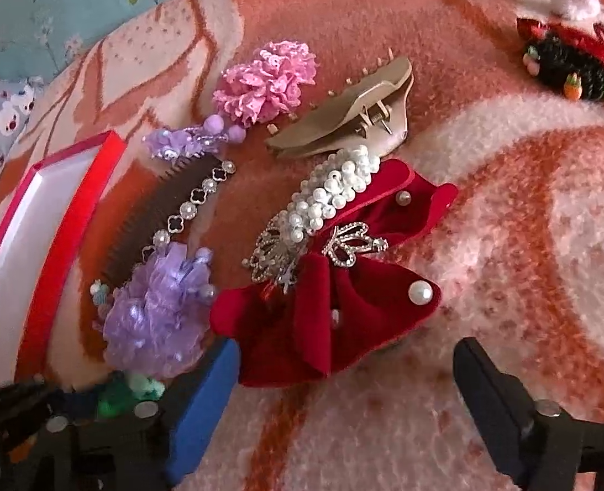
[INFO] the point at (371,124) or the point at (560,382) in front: point at (560,382)
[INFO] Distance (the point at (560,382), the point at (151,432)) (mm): 132
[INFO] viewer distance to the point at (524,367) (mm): 101
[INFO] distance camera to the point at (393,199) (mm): 154
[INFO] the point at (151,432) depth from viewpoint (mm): 70
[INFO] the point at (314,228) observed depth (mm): 149
